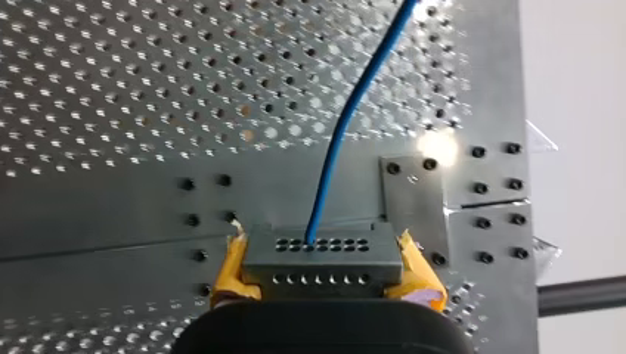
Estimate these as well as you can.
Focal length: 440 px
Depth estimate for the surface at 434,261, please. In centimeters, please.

37.9 centimeters

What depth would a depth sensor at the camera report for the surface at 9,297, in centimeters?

37.2 centimeters

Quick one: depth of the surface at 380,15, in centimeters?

35.4 centimeters

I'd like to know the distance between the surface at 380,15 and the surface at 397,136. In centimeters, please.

9.7 centimeters

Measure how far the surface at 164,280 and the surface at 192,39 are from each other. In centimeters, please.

19.9 centimeters

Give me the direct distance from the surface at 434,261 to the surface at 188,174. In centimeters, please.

21.9 centimeters

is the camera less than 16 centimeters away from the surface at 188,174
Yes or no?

No

